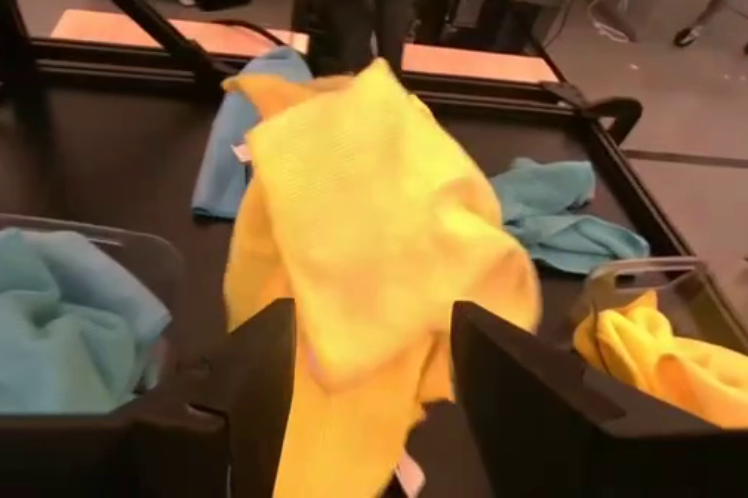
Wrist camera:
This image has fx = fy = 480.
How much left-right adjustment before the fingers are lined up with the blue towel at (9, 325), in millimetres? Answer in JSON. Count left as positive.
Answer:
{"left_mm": 161}
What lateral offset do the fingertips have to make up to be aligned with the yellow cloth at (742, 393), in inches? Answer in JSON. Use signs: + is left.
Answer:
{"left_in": -8.4}
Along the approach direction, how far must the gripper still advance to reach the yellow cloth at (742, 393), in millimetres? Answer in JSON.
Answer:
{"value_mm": 120}
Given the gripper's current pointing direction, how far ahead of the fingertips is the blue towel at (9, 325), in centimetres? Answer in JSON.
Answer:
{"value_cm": 9.6}
